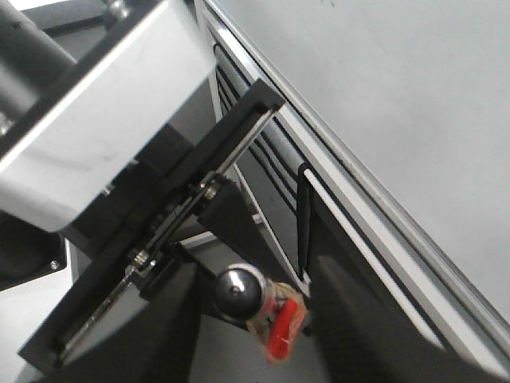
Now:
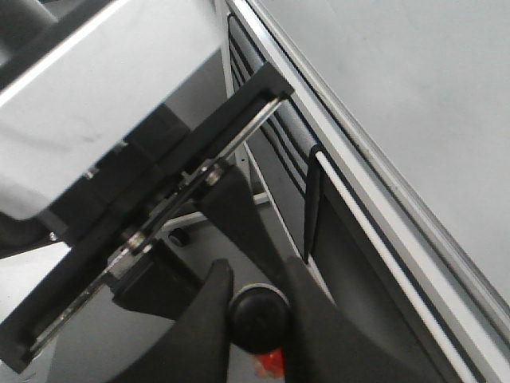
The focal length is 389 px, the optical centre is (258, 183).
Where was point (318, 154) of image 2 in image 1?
[306, 172]
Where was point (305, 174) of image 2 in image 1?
[295, 192]
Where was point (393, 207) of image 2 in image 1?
[379, 218]
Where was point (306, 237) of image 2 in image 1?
[300, 254]
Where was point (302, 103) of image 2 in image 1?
[287, 123]
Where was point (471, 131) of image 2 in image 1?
[442, 140]
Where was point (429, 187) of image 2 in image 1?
[409, 196]
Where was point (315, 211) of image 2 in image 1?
[307, 228]
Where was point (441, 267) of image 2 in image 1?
[429, 273]
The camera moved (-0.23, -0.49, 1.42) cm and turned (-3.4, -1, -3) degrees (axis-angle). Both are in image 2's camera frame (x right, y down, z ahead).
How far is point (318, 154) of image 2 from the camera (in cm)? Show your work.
In image 1: (306, 172)
Lens distortion: small
Corrected for the turn = (306, 172) rotated by (3.4, 1, 3) degrees = (314, 152)
Parallax in x = 314 − 318 = -4 px, too small to triangulate
Depth by eye ≈ 49.2 cm
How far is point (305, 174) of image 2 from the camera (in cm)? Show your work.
In image 1: (295, 192)
Lens distortion: small
Corrected for the turn = (295, 192) rotated by (3.4, 1, 3) degrees = (302, 171)
Parallax in x = 302 − 305 = -3 px, too small to triangulate
Depth by eye ≈ 54.3 cm
